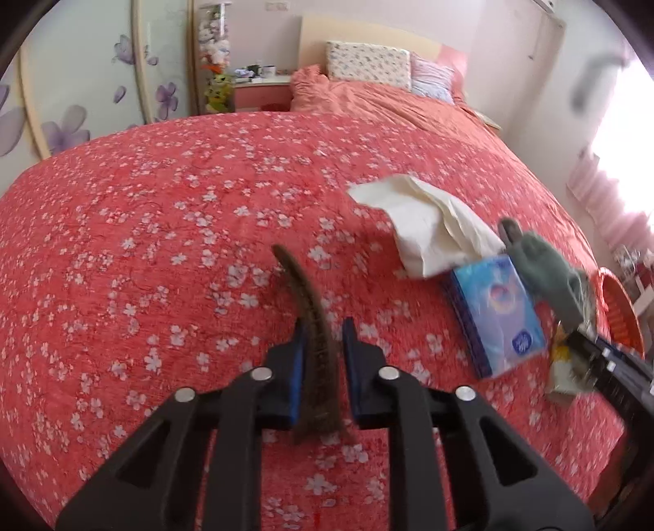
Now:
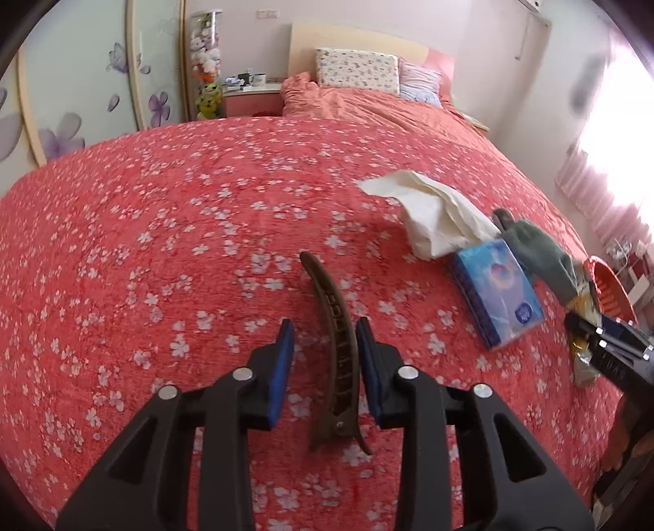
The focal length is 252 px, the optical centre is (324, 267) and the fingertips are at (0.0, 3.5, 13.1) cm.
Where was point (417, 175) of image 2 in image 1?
[415, 181]
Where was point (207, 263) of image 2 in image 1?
[183, 274]
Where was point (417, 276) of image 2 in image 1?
[406, 294]
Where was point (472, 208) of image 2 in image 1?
[475, 218]
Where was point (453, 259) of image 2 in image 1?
[449, 278]
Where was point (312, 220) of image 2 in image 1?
[297, 228]
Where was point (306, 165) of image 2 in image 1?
[299, 165]
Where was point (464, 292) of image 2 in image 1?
[458, 314]
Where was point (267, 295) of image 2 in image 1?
[241, 312]
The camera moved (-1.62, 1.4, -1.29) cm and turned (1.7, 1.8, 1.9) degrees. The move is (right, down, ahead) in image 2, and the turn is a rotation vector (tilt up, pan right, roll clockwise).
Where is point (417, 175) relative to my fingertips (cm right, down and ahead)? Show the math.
In image 1: (415, 181)
Lens distortion: too large to triangulate
Depth by eye ≈ 17.7 cm
Right of the camera ≈ 7.2 cm
Down from the camera ≈ -7.1 cm
From the fingertips = (right, down, depth) - fingertips = (7.2, -7.1, 17.7) - (0.0, 3.5, 13.1) = (7.2, -10.6, 4.6) cm
Would the fingertips close on that exact spot? no
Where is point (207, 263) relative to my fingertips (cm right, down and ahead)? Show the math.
In image 1: (183, 274)
Lens distortion: too large to triangulate
Depth by eye ≈ 15.0 cm
Right of the camera ≈ -7.6 cm
Down from the camera ≈ -0.3 cm
From the fingertips = (right, down, depth) - fingertips = (-7.6, -0.3, 15.0) - (0.0, 3.5, 13.1) = (-7.6, -3.8, 1.9) cm
Would the fingertips close on that exact spot? no
